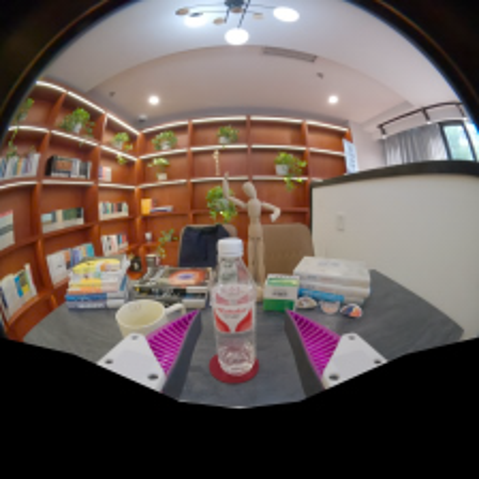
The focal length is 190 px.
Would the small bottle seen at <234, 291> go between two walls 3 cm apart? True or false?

false

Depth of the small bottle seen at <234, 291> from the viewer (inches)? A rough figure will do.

9 in

